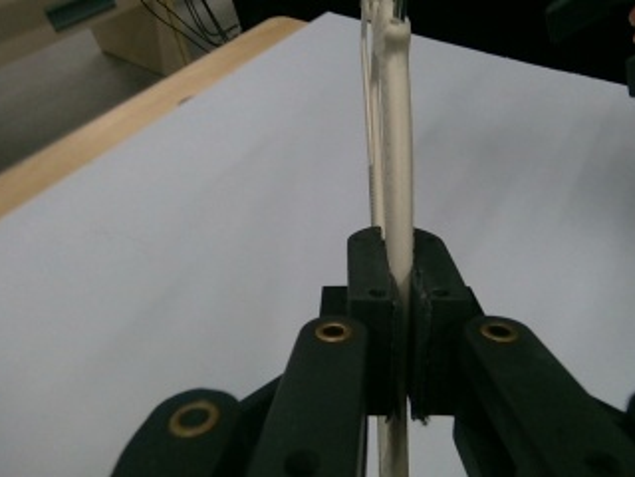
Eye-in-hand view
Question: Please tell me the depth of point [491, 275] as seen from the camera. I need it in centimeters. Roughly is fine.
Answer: About 31 centimeters.

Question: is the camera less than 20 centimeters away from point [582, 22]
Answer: Nope.

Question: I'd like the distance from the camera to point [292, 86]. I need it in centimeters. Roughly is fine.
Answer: About 50 centimeters.

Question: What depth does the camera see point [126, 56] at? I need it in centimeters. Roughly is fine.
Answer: About 185 centimeters.

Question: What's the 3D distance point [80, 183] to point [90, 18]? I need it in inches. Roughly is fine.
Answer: About 48 inches.

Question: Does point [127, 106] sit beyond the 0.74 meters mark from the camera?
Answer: Nope.

